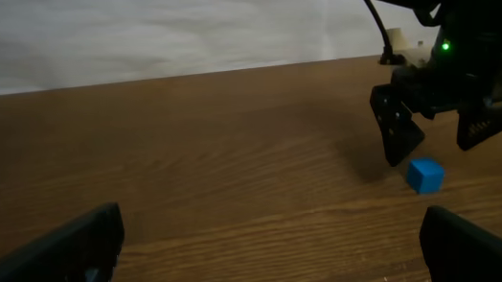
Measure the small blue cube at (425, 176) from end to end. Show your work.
Real size ≈ 3.7 cm
Endpoints: (425, 158), (425, 193)
Size in the image = 193 − 158 = 35 px
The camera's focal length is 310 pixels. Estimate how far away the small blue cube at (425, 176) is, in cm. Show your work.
Depth = focal length × real size ÷ size in the image = 310 × 3.7 ÷ 35 = 32.8 cm
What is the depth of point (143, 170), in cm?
38.1
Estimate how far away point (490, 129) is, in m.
0.272
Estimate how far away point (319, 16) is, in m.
0.630
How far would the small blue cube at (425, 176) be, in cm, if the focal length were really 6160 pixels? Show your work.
Depth = focal length × real size ÷ size in the image = 6160 × 3.7 ÷ 35 = 651.2 cm
